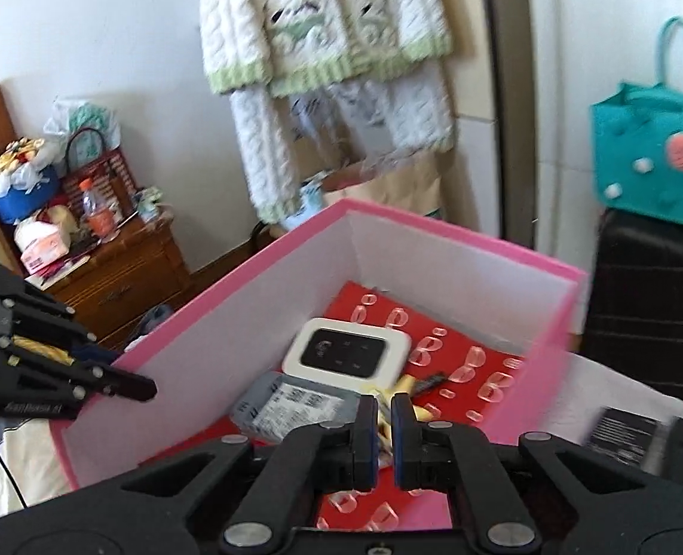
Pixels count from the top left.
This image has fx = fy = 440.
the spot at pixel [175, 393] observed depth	12 in.
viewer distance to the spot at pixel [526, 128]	41 in.
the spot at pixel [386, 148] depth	55 in.
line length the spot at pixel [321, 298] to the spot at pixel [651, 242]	24 in.
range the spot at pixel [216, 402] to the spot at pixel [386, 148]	48 in.
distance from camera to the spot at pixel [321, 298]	15 in.
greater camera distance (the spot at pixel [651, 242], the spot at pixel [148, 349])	The spot at pixel [651, 242].
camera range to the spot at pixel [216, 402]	13 in.
